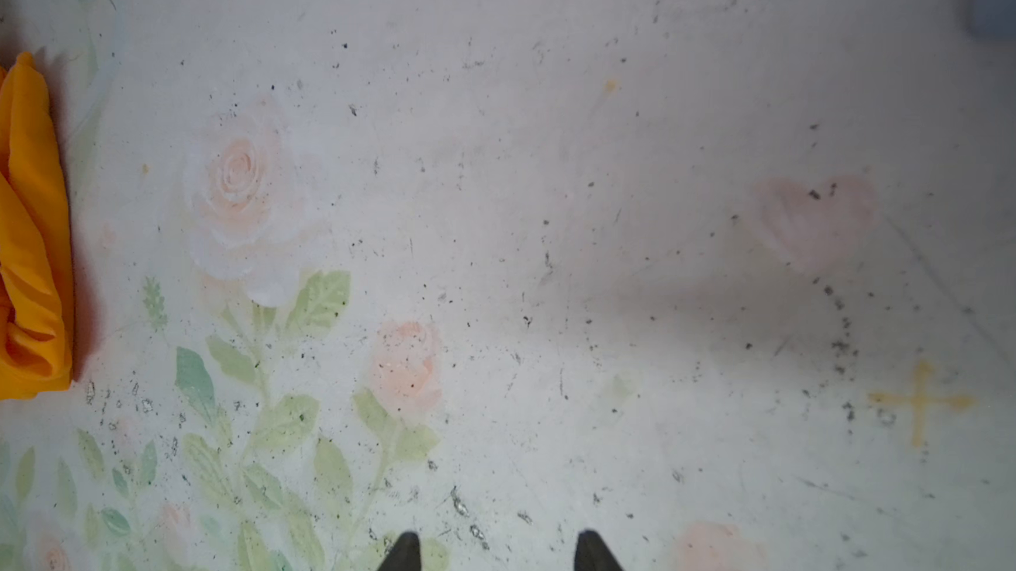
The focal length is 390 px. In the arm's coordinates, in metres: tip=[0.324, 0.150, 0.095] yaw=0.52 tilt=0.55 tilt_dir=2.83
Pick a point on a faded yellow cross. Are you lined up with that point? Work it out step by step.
Faded yellow cross: at (919, 400)
Where the gripper would land: (567, 438)
Gap right in the image ≈ 0.117 m
Gap up in the image ≈ 0.027 m
Image right, in the arm's axes = (cos(yaw), sin(yaw)) = (cos(0.52), sin(0.52)) = (0.868, 0.497)
Image up, in the arm's axes = (-sin(yaw), cos(yaw)) = (-0.497, 0.868)
Move = gap right * image right + gap up * image up = 0.117 * (0.868, 0.497) + 0.027 * (-0.497, 0.868) = (0.088, 0.082) m
Target = tip + move = (0.324, 0.150) + (0.088, 0.082) = (0.412, 0.232) m
Distance to move = sqrt(0.088^2 + 0.082^2) = 0.120 m
Lined up (within 0.02 m)? 0.120 >= 0.02, so no
